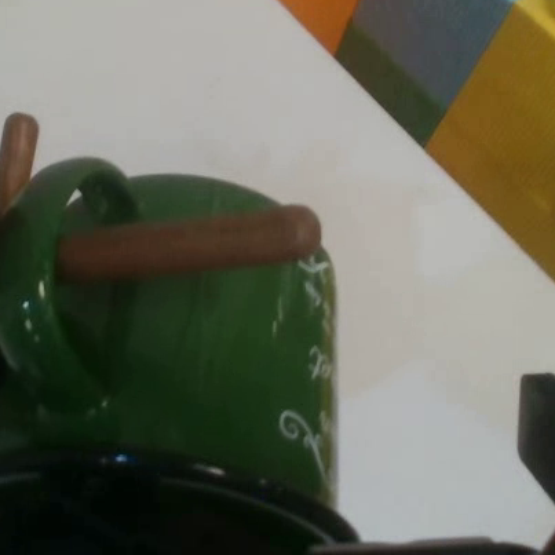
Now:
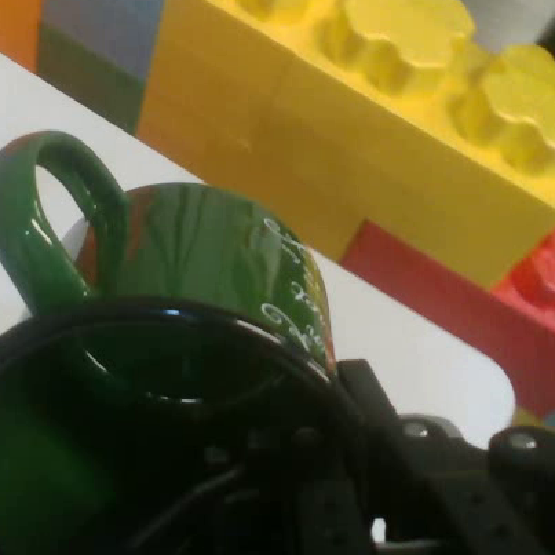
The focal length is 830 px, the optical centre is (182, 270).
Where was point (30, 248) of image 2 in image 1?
moved
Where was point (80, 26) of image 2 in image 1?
[393, 33]
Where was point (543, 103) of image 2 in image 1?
out of view
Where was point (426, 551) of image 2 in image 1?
on the gripper
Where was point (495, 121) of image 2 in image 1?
out of view
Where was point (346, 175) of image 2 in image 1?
out of view
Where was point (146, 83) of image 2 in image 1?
[447, 109]
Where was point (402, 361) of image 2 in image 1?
out of view
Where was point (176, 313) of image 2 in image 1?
out of view
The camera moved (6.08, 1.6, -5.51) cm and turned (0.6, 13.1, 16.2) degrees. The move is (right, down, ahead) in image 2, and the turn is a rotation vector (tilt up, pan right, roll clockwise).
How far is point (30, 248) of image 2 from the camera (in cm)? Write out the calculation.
Same point in image 1: it moved, so can't triangulate
Depth by eye: about 14.5 cm
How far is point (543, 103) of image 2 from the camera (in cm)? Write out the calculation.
Same point in image 1: out of view, so can't triangulate
Depth by eye: about 81.2 cm
